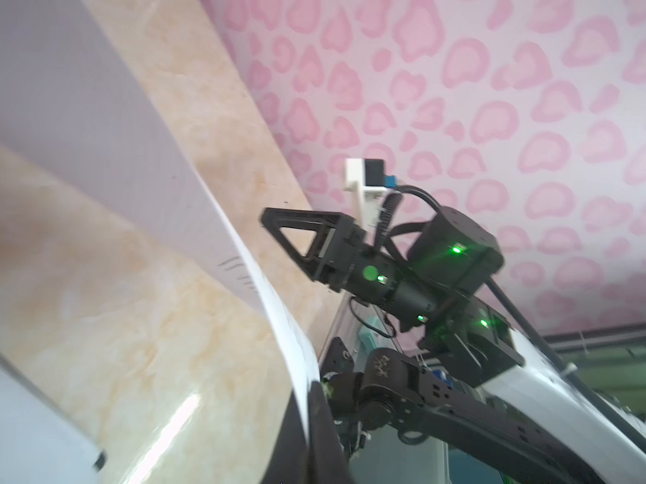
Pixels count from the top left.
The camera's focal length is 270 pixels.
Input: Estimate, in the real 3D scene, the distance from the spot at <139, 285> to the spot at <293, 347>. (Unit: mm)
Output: Around 250mm, point to point.
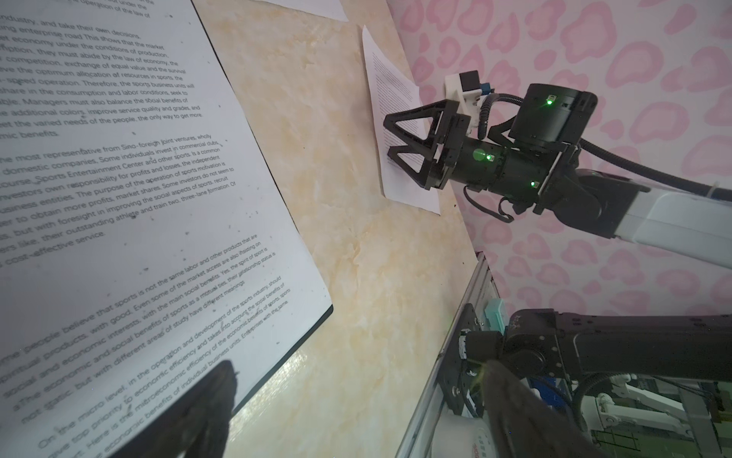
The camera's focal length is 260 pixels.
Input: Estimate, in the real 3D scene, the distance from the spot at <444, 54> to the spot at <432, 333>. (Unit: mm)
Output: Around 582mm, point to point.
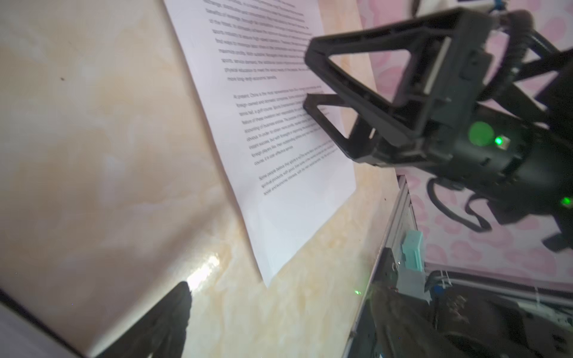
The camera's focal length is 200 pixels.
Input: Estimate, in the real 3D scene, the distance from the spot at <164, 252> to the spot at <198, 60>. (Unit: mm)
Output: Around 119mm, point to point.
